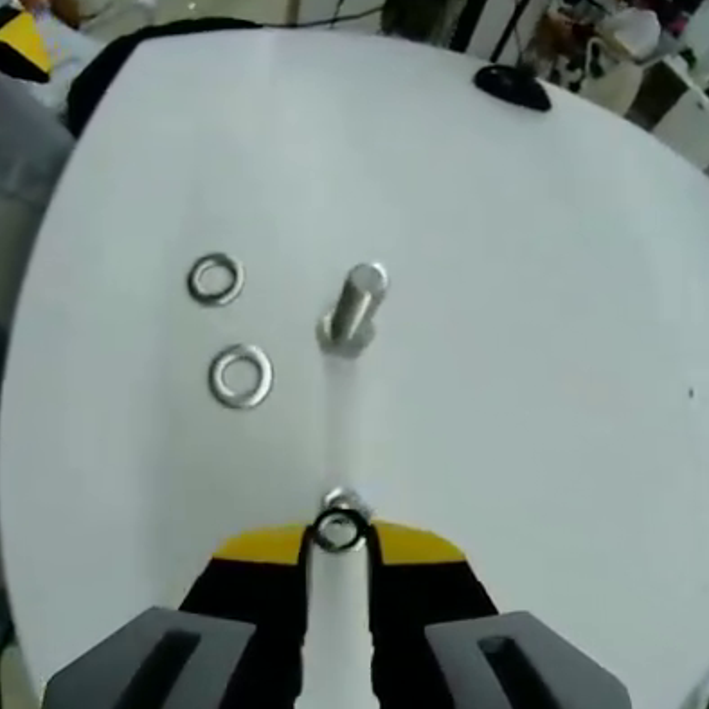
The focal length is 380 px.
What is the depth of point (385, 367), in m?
0.219
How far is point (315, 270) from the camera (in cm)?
23.4
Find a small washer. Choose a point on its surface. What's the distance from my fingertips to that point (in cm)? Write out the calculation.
Where the fingertips would meet: pixel (337, 533), depth ≈ 12.5 cm
Small washer: pixel (243, 400), depth ≈ 20.4 cm
Forward = object depth − fingertip depth = 20.4 − 12.5 = 7.9 cm
Right of the fingertips ≈ -4.9 cm
Down from the fingertips ≈ -3.9 cm
Distance = √(forward² + right² + down²) = √(7.9² + (-4.9)² + (-3.9)²) = 10.1 cm
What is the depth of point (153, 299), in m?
0.217
